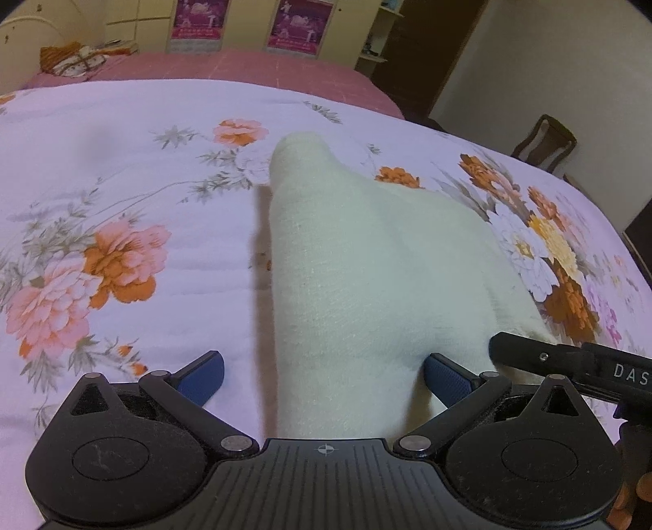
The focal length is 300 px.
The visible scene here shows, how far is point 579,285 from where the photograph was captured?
320mm

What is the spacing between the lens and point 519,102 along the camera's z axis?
1985mm

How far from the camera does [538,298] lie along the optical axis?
0.27 metres

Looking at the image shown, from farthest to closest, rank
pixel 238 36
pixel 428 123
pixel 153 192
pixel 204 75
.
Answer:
pixel 428 123, pixel 238 36, pixel 204 75, pixel 153 192

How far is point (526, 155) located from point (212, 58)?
93.57 inches

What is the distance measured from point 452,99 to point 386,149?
340.3 centimetres

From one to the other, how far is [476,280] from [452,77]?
3.60 meters

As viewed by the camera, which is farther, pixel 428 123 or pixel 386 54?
pixel 428 123

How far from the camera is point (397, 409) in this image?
0.12 metres

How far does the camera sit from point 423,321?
0.479ft

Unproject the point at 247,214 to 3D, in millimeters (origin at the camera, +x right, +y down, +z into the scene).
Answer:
(-56, -48, 209)

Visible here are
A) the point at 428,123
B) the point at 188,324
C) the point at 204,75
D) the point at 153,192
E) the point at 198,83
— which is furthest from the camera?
the point at 428,123

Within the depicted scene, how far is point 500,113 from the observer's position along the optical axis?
7.306 feet

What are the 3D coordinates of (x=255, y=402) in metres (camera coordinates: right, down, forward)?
(-0.034, 0.058, 0.135)

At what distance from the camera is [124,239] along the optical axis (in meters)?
0.17

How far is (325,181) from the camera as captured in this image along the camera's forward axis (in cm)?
16.8

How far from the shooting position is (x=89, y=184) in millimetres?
179

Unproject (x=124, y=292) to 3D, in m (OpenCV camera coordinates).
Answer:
(-0.116, 0.006, 0.147)

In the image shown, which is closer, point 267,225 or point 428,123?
point 267,225

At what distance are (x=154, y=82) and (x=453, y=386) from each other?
47.1 cm

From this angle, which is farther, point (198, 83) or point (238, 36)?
point (238, 36)

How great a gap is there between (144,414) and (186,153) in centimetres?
22.6

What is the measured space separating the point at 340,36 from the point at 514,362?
8.582ft
